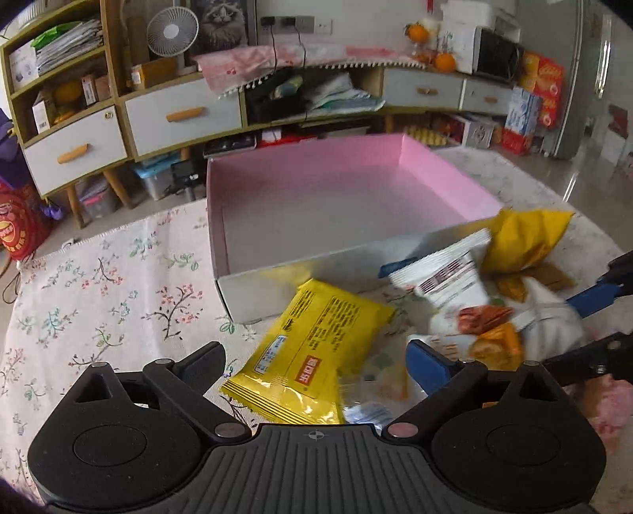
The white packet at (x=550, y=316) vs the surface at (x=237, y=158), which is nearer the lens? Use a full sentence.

Between the white packet at (x=550, y=316) and the surface at (x=237, y=158), the one that comes first in depth is the white packet at (x=550, y=316).

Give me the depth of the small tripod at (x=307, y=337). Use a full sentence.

No small tripod in view, so I can't say.

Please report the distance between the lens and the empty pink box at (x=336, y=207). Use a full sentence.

From the lens, the empty pink box at (x=336, y=207) is about 296 mm away.

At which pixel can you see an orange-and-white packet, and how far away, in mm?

(x=491, y=344), 139 mm

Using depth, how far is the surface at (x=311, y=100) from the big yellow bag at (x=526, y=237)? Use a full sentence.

As the crow flies, the surface at (x=311, y=100) to the big yellow bag at (x=526, y=237) is 970 mm.

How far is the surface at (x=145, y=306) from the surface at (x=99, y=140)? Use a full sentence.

The surface at (x=145, y=306) and the surface at (x=99, y=140) sit about 818 mm from each other.

